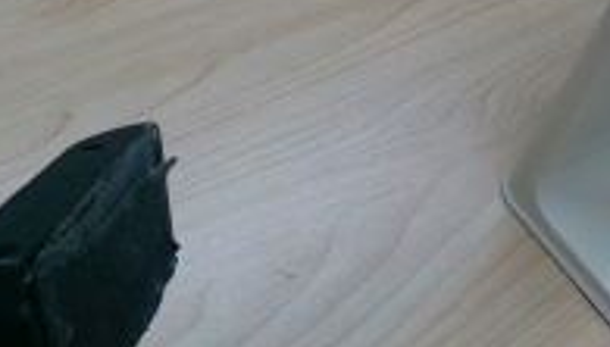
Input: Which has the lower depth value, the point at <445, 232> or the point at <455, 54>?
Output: The point at <445, 232>.
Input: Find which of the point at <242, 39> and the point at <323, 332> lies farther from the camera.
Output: The point at <242, 39>.
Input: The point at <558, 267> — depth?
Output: 26.0 cm.
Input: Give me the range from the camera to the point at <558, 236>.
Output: 25.7 cm.
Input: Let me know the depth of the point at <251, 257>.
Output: 25.5 cm.
